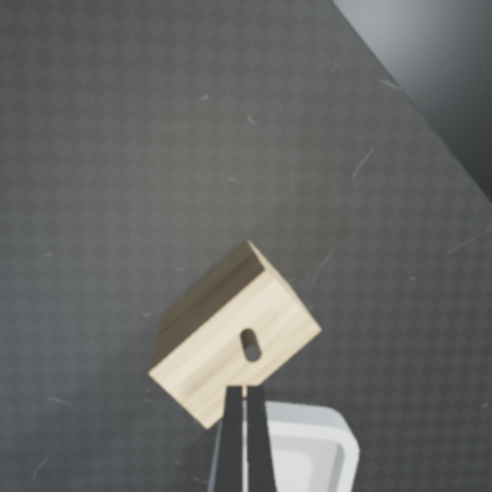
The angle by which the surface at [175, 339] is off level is 90 deg.
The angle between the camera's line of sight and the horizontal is 77 deg.
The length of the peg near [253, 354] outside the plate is 0.02 m.
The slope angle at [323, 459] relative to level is 0 deg.
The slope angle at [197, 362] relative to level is 0 deg.
